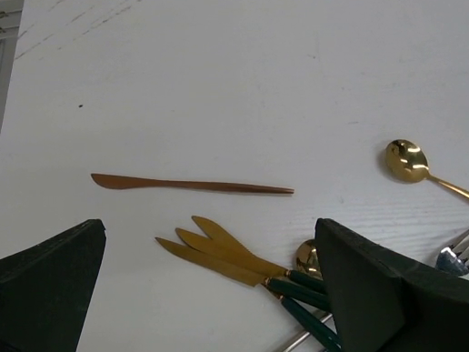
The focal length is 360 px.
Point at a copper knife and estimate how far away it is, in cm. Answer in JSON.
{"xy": [191, 185], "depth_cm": 36.3}
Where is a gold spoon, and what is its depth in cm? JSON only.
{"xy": [408, 162], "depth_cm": 33.4}
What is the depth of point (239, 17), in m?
0.439
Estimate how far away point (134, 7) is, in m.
0.462
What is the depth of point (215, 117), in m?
0.390
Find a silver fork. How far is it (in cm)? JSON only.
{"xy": [462, 255], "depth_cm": 30.5}
